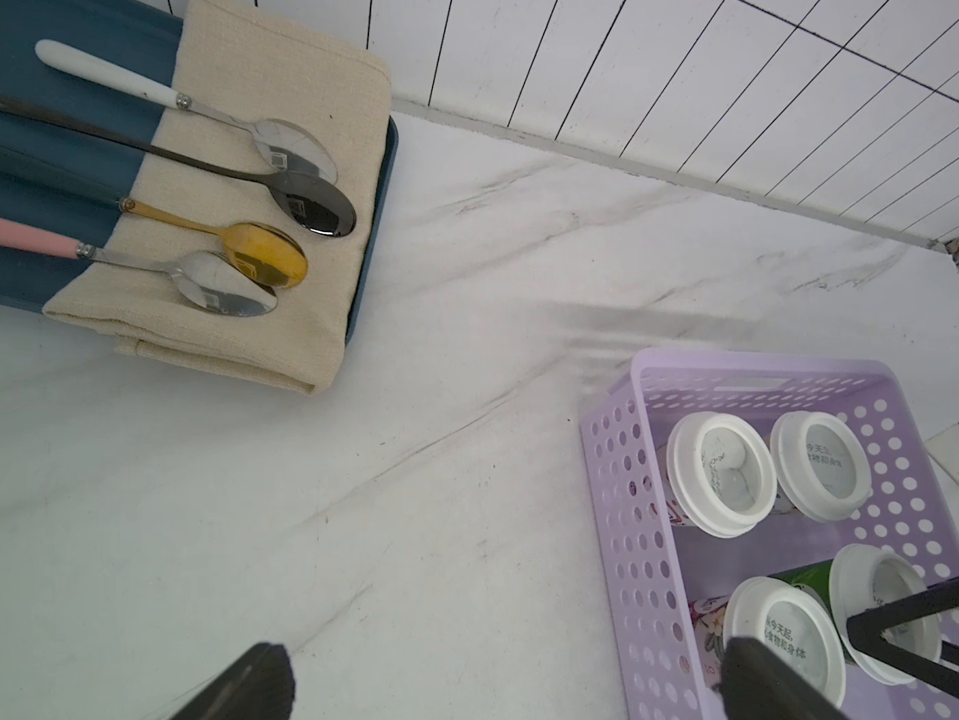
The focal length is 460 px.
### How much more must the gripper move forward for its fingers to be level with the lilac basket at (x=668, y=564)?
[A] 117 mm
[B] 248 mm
[A]

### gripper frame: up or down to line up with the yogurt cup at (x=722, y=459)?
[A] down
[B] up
[A]

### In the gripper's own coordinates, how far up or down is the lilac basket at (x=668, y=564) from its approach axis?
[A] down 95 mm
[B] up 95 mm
[A]

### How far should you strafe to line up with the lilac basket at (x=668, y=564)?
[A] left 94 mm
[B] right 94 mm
[B]

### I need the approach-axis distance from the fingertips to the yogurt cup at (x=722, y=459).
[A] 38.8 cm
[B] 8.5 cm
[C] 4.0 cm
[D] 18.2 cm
[D]

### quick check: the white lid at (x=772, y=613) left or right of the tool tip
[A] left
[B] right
[B]

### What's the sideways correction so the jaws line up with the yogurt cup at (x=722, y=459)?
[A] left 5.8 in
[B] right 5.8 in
[B]

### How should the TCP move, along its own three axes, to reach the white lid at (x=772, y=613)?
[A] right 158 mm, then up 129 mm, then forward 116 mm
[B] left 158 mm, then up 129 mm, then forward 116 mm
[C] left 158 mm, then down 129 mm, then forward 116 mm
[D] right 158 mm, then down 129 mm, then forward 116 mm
[D]

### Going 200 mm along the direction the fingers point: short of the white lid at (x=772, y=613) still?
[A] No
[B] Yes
[A]

